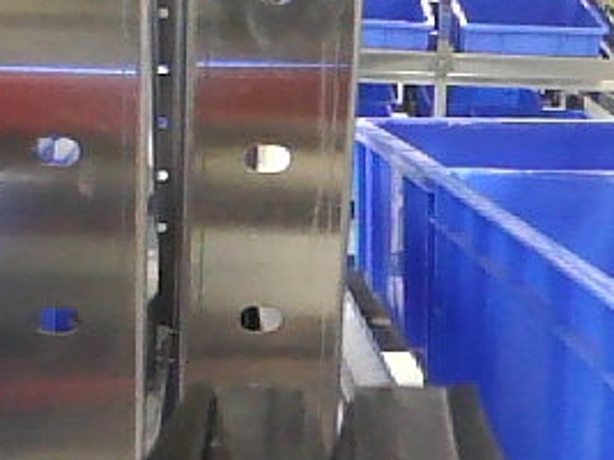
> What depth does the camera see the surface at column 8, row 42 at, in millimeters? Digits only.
270
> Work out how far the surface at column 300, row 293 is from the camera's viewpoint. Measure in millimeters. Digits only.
344
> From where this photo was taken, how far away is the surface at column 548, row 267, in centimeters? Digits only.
38.5
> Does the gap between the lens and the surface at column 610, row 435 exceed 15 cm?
yes
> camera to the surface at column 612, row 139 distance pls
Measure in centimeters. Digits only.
120.4
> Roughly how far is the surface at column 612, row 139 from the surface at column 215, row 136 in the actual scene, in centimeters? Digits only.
96.9
